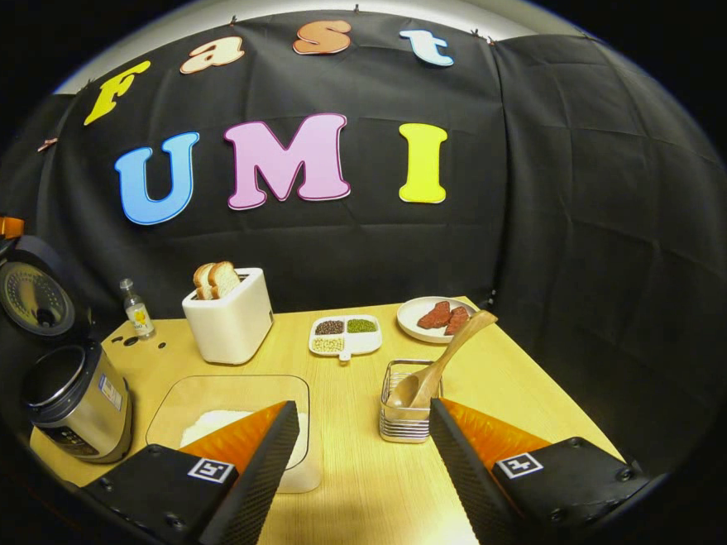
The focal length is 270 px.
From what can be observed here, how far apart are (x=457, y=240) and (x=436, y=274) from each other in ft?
0.512

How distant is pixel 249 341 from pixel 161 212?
537 mm

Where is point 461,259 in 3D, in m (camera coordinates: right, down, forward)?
(0.343, -0.056, 0.891)

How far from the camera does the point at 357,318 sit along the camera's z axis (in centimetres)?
63.6

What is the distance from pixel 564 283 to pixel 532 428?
63.5 centimetres

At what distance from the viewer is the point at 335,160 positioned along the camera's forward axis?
27.49 inches

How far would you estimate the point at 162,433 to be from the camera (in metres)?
0.197

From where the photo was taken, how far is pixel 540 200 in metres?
0.743

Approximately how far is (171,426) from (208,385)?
0.097m

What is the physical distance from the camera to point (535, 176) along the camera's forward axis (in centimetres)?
73.8

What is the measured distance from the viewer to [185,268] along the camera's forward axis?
0.676 meters

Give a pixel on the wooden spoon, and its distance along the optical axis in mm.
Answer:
(442, 360), 323 mm

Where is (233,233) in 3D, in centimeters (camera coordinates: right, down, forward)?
(-36.9, -13.1, 68.8)

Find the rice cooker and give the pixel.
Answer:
[78,402]

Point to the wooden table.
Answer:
(360, 497)

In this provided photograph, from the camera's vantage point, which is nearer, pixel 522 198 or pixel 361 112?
pixel 361 112

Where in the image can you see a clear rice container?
[235,399]

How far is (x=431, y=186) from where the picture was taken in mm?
790

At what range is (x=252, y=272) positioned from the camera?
58.1 centimetres

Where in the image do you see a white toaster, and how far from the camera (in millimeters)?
(231, 319), 443 millimeters

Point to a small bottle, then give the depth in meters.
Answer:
(138,310), 0.511 meters

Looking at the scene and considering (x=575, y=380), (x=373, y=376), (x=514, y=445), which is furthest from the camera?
(x=575, y=380)

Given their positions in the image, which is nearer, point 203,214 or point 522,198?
point 203,214
